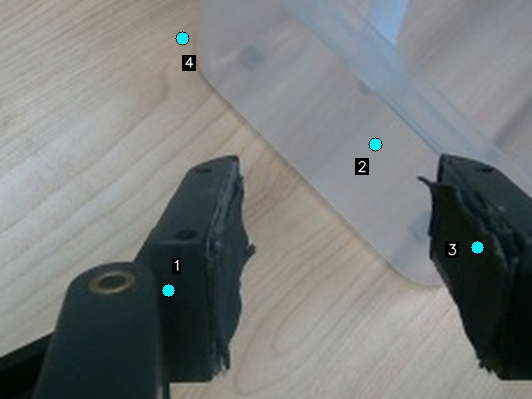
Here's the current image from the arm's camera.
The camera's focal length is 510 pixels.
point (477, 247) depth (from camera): 86 mm.
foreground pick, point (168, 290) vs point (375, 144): Point (168, 290).
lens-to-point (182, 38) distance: 249 mm.
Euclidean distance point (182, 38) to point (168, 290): 194 mm.
